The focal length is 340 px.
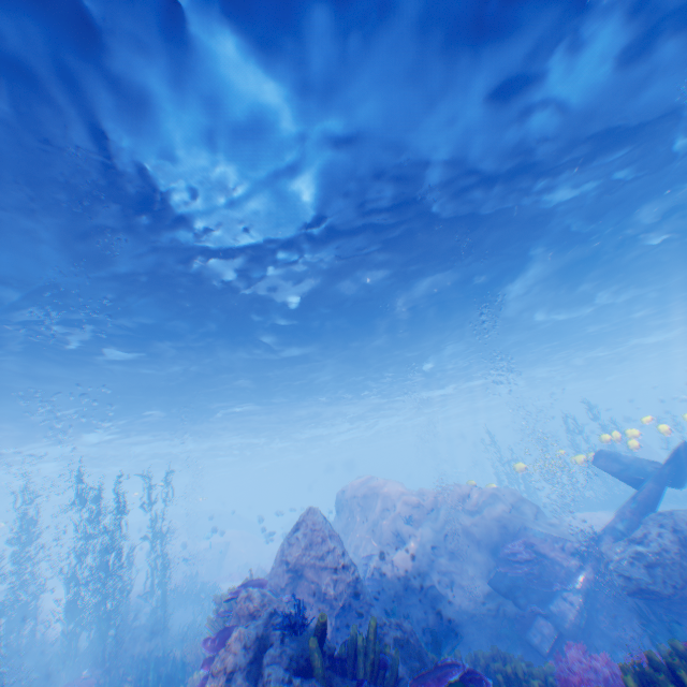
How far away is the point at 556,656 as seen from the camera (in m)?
7.50

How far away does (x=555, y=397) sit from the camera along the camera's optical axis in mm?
60281

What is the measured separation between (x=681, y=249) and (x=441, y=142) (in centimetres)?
1662

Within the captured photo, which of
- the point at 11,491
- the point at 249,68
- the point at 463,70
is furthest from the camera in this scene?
the point at 11,491

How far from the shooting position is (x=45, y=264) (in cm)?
1008

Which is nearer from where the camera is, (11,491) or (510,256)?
(510,256)

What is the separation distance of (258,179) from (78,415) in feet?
71.7

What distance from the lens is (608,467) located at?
14438 millimetres

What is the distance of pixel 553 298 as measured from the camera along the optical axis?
1981cm

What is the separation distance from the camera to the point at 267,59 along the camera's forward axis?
21.5 ft

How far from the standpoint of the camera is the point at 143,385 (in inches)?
777

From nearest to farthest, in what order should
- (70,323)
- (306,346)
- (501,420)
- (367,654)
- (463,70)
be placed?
1. (367,654)
2. (463,70)
3. (70,323)
4. (306,346)
5. (501,420)

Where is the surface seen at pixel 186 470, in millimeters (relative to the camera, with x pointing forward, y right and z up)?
(53781, -24622, -19916)

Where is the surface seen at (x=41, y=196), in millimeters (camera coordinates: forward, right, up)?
(8156, -7175, 3479)

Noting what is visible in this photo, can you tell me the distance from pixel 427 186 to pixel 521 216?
14.6 ft

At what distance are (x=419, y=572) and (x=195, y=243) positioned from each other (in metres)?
14.0

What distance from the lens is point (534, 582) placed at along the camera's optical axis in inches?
442

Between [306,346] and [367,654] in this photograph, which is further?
[306,346]

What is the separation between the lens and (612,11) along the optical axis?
6.93 meters

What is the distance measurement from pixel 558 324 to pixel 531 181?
16.7 meters

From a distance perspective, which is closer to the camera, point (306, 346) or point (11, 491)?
point (306, 346)

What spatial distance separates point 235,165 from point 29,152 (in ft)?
13.6

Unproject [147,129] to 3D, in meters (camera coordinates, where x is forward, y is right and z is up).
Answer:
(7.25, -4.13, 4.52)
